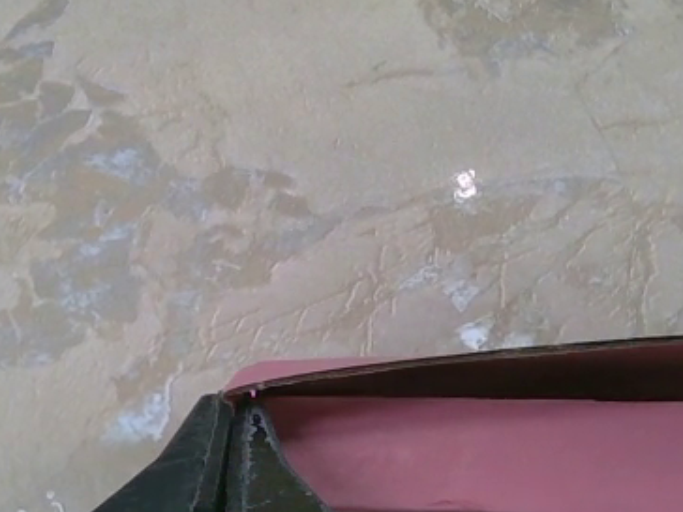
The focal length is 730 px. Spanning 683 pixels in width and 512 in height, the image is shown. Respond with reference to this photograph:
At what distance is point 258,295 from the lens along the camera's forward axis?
0.816 feet

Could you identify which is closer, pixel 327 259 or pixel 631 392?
pixel 631 392

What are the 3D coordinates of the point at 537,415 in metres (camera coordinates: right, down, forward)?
(0.038, 0.031, 0.144)

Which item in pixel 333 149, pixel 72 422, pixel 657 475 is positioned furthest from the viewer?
pixel 333 149

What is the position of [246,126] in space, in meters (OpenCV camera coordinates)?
(-0.037, -0.049, 0.282)

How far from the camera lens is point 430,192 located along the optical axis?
0.270m

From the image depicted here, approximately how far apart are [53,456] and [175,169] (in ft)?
0.368

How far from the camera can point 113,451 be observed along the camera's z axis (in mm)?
221

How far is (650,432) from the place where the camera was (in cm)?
14.2

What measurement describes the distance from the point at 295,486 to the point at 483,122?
213mm

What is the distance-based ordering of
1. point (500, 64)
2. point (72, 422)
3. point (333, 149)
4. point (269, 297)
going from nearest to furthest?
point (72, 422)
point (269, 297)
point (333, 149)
point (500, 64)

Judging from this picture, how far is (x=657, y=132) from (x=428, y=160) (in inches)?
3.39

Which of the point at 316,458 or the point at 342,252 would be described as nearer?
the point at 316,458

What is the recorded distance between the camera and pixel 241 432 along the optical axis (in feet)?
0.402

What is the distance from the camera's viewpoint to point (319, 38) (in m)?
0.304

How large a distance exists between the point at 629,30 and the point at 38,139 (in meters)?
0.238

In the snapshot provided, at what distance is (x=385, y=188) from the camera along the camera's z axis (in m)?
0.270

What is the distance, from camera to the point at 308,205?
0.266 meters

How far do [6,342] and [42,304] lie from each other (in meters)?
0.017

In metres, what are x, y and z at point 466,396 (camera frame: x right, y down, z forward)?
(0.026, 0.029, 0.154)

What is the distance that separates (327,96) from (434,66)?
0.044 metres

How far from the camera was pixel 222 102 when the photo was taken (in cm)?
28.8

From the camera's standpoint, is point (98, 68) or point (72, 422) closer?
point (72, 422)
